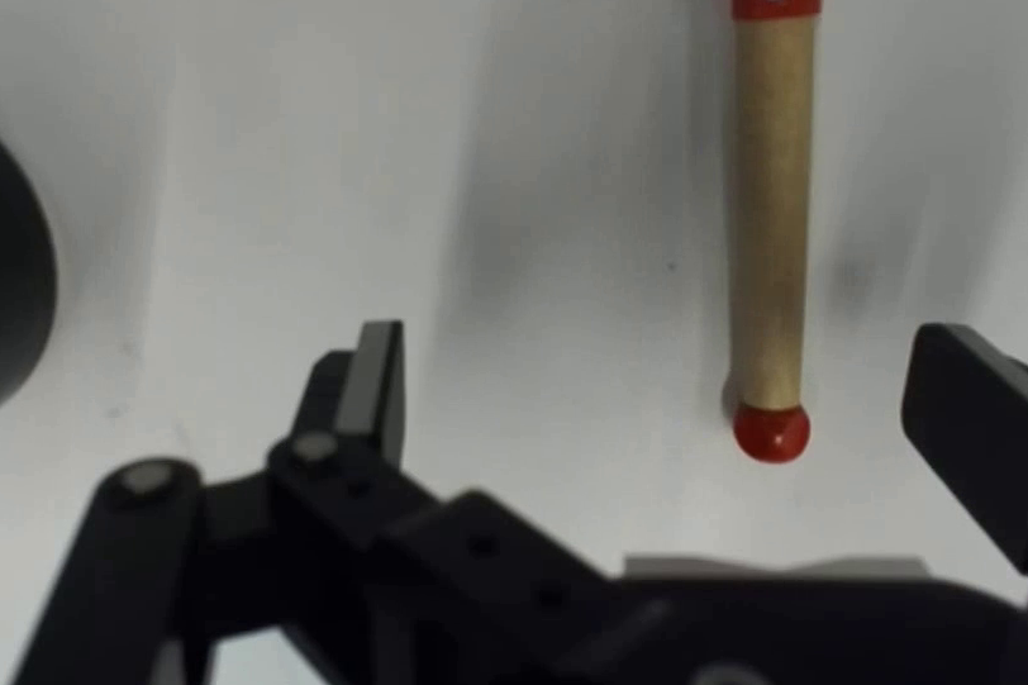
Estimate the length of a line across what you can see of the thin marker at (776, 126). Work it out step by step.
True span ≈ 1.4 cm
Edges: (732, 126), (812, 126)
Apparent span = 812 − 732 = 80 px
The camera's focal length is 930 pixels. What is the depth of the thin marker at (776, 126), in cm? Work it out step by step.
Distance = focal length × true span ÷ apparent span = 930 × 1.4 ÷ 80 = 16.3 cm
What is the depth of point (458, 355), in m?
0.20
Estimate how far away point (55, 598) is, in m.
0.09
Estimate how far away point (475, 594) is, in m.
0.09
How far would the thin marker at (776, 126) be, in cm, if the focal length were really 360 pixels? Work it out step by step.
Distance = focal length × true span ÷ apparent span = 360 × 1.4 ÷ 80 = 6.3 cm
